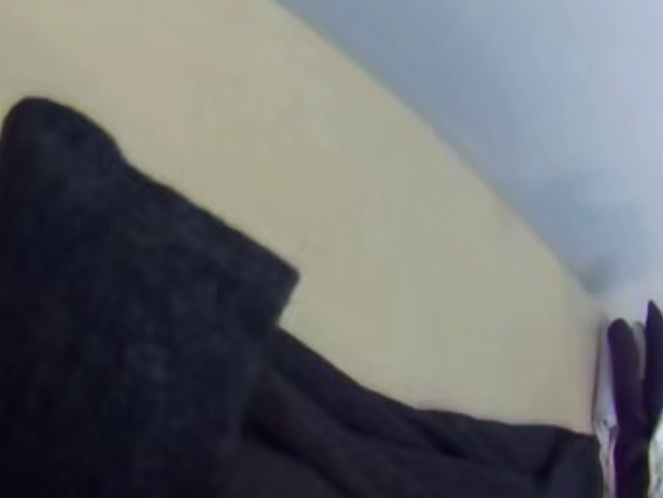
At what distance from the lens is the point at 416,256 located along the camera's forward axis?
424mm

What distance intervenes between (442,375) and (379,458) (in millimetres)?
105

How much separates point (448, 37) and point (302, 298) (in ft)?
1.19

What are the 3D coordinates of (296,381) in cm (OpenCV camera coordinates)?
(-1.4, 5.8, 29.2)

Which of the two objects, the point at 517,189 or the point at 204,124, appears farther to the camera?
the point at 517,189

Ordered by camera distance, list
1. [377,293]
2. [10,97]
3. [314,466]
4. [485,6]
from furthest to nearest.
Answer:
[485,6] → [377,293] → [314,466] → [10,97]

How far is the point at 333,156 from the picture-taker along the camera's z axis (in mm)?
373

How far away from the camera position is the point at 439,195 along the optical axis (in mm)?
478

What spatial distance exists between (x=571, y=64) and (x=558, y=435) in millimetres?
339

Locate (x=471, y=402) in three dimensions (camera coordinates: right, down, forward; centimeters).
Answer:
(10.3, 10.1, 45.2)

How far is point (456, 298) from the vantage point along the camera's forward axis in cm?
46.4

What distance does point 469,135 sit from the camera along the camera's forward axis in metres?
0.73

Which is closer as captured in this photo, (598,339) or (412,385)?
(412,385)

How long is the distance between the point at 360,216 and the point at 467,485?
0.593 feet

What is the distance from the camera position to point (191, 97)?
0.29 meters

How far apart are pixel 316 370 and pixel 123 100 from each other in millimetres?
147

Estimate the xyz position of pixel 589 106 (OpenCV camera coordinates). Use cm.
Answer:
(28.8, -15.2, 67.0)

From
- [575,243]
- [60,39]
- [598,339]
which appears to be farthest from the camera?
[575,243]

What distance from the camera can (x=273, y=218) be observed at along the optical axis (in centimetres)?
31.4

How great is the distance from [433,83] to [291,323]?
412 millimetres

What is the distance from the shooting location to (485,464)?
1.422 ft

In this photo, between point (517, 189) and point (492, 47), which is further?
point (517, 189)

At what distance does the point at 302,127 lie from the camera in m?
0.35
